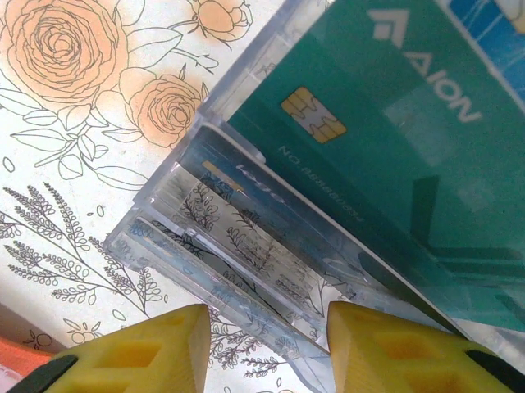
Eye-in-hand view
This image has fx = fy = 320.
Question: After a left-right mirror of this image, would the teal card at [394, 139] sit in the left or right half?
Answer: left

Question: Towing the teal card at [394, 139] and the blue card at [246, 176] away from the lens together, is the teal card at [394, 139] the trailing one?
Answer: yes

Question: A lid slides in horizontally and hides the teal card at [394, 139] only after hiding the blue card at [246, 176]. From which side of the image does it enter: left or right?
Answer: left

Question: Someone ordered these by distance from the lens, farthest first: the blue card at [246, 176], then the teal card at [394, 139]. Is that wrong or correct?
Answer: correct

